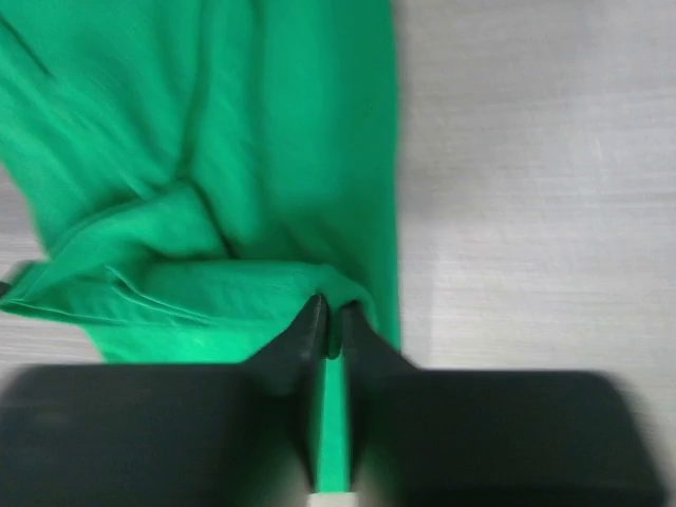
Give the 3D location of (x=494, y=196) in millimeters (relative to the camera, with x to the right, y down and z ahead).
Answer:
(61, -22, 163)

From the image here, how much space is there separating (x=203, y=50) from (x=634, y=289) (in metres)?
0.194

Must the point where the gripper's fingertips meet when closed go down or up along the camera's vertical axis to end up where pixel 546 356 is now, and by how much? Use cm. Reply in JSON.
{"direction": "down", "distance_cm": 3.1}

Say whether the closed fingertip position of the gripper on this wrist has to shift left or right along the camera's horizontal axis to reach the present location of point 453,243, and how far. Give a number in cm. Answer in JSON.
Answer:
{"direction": "right", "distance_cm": 5.1}

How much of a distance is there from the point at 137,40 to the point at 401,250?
0.444ft

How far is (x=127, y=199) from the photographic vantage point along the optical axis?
195mm

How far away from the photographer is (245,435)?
33 mm

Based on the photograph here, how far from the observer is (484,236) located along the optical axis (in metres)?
0.172

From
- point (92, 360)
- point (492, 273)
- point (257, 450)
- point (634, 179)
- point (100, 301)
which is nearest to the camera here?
point (257, 450)

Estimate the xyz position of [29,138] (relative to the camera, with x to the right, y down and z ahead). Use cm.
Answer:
(-14.9, -5.5, 19.6)

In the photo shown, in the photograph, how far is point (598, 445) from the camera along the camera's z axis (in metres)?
0.031

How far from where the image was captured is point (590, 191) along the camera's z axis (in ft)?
0.501

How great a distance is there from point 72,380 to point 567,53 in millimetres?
159

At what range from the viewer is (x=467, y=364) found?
206 millimetres

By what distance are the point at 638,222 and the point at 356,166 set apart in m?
0.108

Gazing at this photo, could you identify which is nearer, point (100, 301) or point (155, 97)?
point (155, 97)

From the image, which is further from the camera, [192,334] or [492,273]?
[192,334]

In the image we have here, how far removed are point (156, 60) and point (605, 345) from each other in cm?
22.3

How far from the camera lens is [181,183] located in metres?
0.179

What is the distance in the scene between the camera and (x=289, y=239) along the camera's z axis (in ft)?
0.590

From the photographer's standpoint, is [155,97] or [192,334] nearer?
[155,97]

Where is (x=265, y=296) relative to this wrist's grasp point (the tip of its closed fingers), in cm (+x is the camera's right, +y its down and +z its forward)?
(-2.8, 0.0, 2.4)

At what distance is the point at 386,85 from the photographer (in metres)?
0.148

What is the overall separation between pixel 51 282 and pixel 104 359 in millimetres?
85

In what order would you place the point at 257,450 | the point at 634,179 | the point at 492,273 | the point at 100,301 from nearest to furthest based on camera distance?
1. the point at 257,450
2. the point at 634,179
3. the point at 492,273
4. the point at 100,301

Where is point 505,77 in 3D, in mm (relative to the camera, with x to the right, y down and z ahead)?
(57, -61, 142)

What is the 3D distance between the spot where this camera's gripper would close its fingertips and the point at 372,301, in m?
0.038
